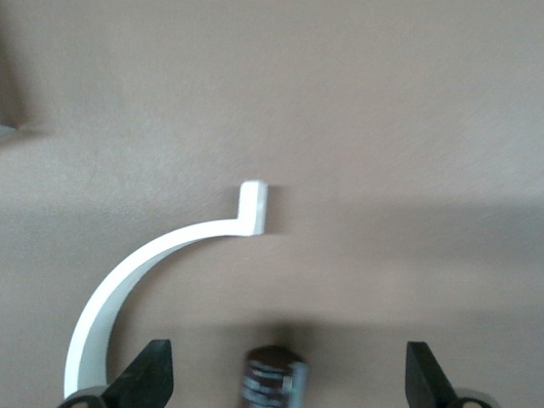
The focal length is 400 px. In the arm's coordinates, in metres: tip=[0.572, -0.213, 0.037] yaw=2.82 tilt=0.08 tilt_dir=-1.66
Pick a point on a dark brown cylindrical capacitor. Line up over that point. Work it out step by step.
Dark brown cylindrical capacitor: pixel (273, 384)
Going straight down, the gripper lands at: (295, 329)
Error right in the picture ≈ -0.009 m
Error up in the picture ≈ -0.017 m
Picture right, in the arm's axes = (cos(yaw), sin(yaw)) = (cos(2.82), sin(2.82)) = (-0.949, 0.316)
Picture up, in the arm's axes = (-sin(yaw), cos(yaw)) = (-0.316, -0.949)
Move = error right × picture right + error up × picture up = -0.009 × (-0.949, 0.316) + (-0.017) × (-0.316, -0.949) = (0.014, 0.013) m
New position = tip + move = (0.572, -0.213) + (0.014, 0.013) = (0.586, -0.200) m
Length of the move = √(0.014² + 0.013²) = 0.019 m
Already lined up (within 0.02 m)? 0.019 < 0.02, so yes
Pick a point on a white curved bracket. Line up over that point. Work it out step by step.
White curved bracket: pixel (90, 338)
Going straight down, the gripper lands at: (295, 329)
Error right in the picture ≈ -0.099 m
Error up in the picture ≈ 0.003 m
Picture right, in the arm's axes = (cos(yaw), sin(yaw)) = (cos(2.82), sin(2.82)) = (-0.949, 0.316)
Picture up, in the arm's axes = (-sin(yaw), cos(yaw)) = (-0.316, -0.949)
Move = error right × picture right + error up × picture up = -0.099 × (-0.949, 0.316) + 0.003 × (-0.316, -0.949) = (0.093, -0.034) m
New position = tip + move = (0.572, -0.213) + (0.093, -0.034) = (0.665, -0.247) m
Length of the move = √(0.093² + (-0.034)²) = 0.099 m
Already lined up (within 0.02 m)? 0.099 ≥ 0.02, so no
